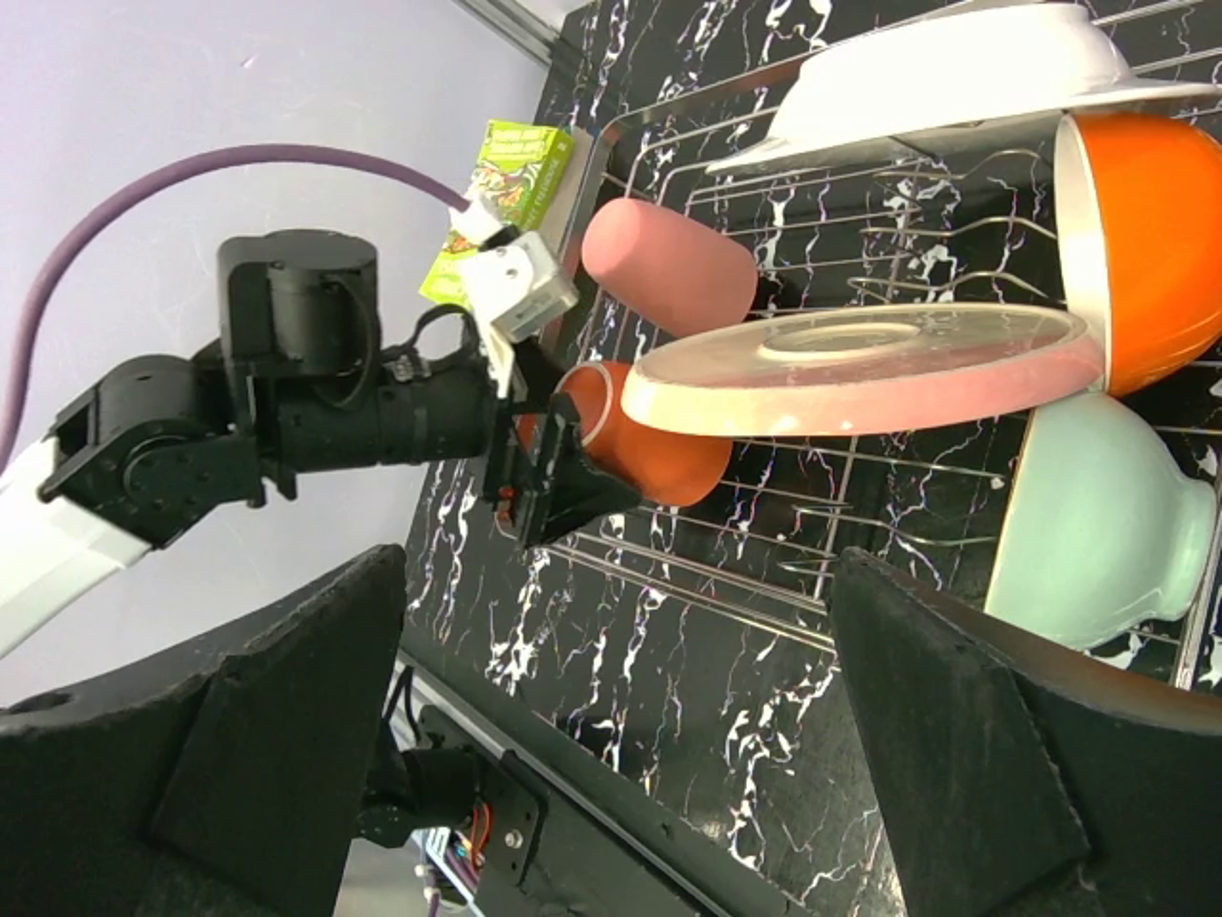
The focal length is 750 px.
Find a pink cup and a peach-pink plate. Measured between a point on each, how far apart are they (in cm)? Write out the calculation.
Pink cup: at (669, 264), depth ≈ 46.8 cm
Peach-pink plate: at (860, 363), depth ≈ 28.8 cm
Difference across the image ≈ 10.6 cm
Depth difference = 46.8 - 28.8 = 18.0 cm
Total distance = sqrt(difference across the image^2 + depth difference^2) = sqrt(10.6^2 + 18.0^2) = 20.9 cm
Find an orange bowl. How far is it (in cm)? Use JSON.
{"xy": [1146, 211], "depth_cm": 25.4}
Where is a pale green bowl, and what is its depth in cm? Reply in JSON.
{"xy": [1108, 516], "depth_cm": 25.0}
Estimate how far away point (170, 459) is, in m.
0.329
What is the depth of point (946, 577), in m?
0.404
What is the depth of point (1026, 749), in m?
0.076
